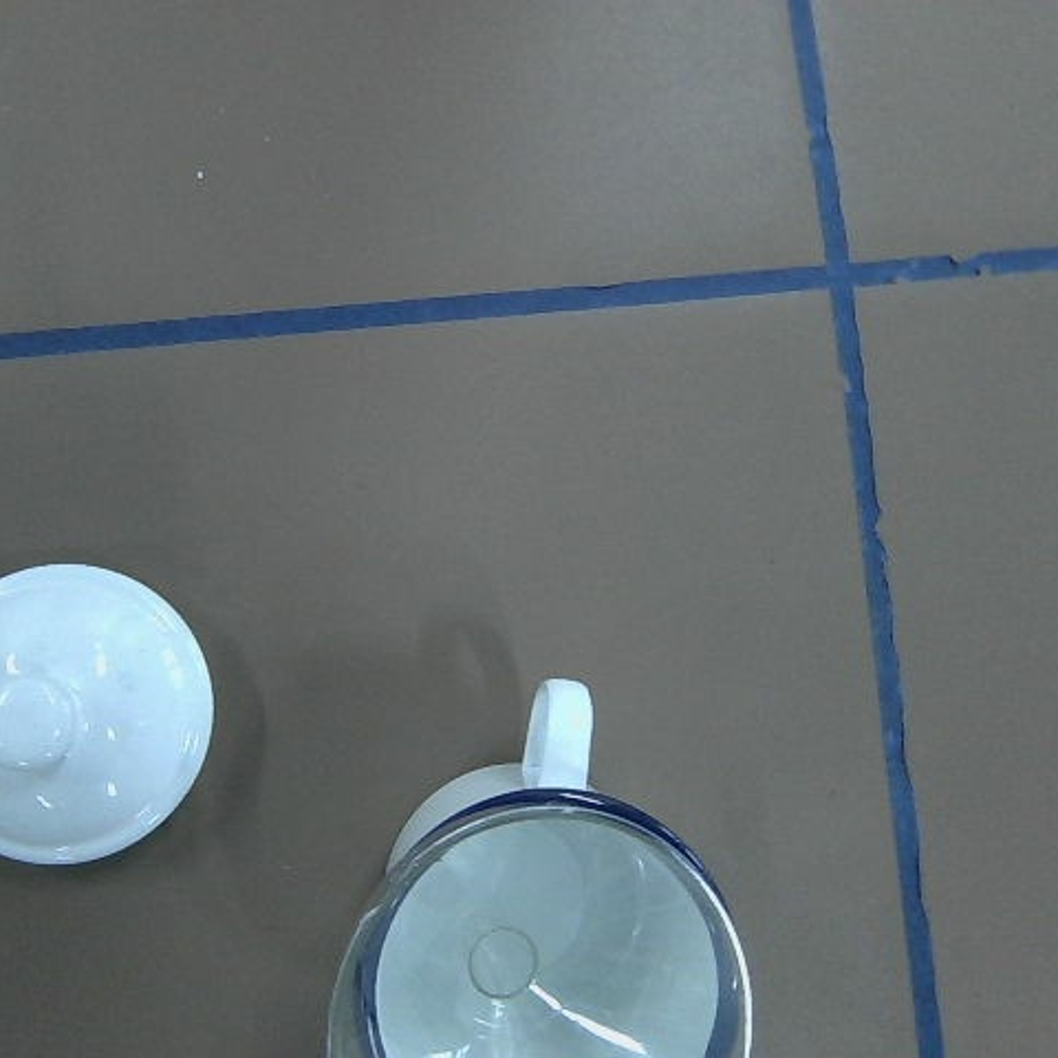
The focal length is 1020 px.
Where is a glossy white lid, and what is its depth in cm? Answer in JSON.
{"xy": [62, 684], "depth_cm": 37.4}
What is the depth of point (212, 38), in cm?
40.7
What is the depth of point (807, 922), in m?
0.393
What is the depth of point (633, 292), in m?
0.407
